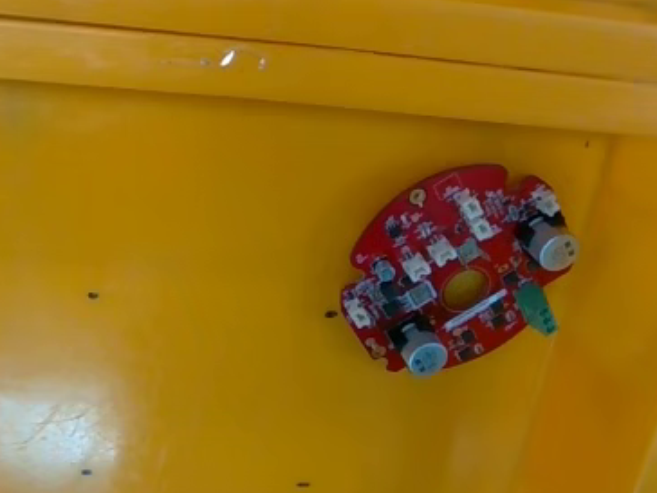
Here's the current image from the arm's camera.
Is the circuit board small enough across to fit a 20 centimetres opening? Return a boolean. true
How far back from the lens is the circuit board? (in cm) 27.2
